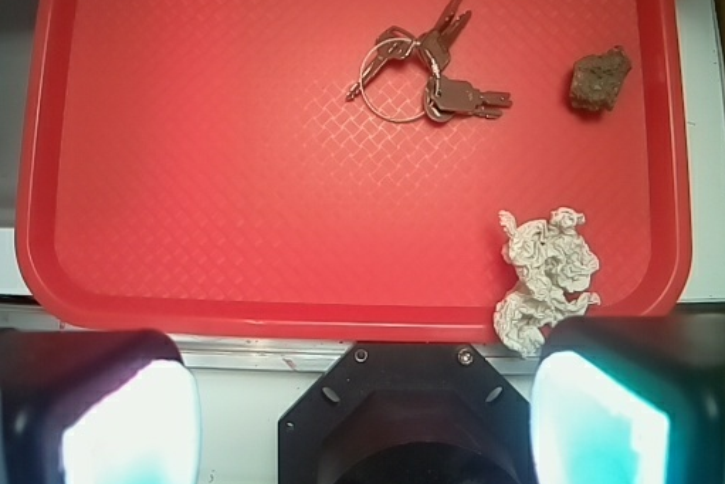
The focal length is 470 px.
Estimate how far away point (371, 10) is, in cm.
30.3
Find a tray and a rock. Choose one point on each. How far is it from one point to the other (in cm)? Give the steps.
Tray: pixel (199, 215), depth ≈ 29.0 cm
Rock: pixel (599, 80), depth ≈ 27.2 cm
Gap across the image ≈ 25.5 cm
Depth gap = 29.0 - 27.2 = 1.8 cm
Distance = √(gap across the image² + depth gap²) = √(25.5² + 1.8²) = 25.6 cm
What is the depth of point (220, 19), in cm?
30.3
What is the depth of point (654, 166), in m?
0.286
